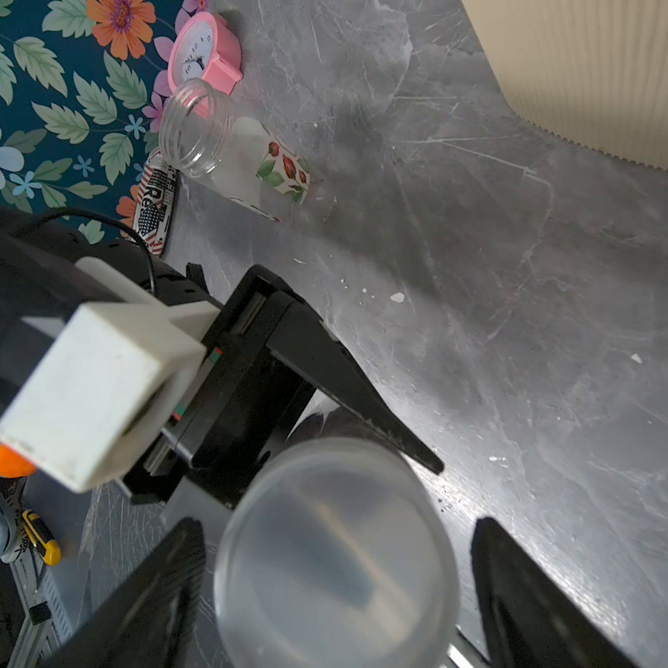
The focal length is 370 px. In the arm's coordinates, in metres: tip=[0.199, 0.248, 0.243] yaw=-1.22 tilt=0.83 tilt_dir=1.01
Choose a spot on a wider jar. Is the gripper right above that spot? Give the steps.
Wider jar: at (202, 139)
Spot straight below the gripper: (499, 442)
Error right in the picture ≈ -0.162 m
Error up in the picture ≈ 0.207 m
Picture right, in the arm's axes = (cos(yaw), sin(yaw)) = (cos(-1.22), sin(-1.22)) = (0.344, -0.939)
Picture up, in the arm's axes = (-sin(yaw), cos(yaw)) = (0.939, 0.344)
Move = error right * picture right + error up * picture up = -0.162 * (0.344, -0.939) + 0.207 * (0.939, 0.344) = (0.139, 0.223) m
Target = tip + move = (0.199, 0.248) + (0.139, 0.223) = (0.338, 0.471) m
Distance to move = sqrt(0.139^2 + 0.223^2) = 0.263 m
Lined up (within 0.02 m)? 0.263 >= 0.02, so no
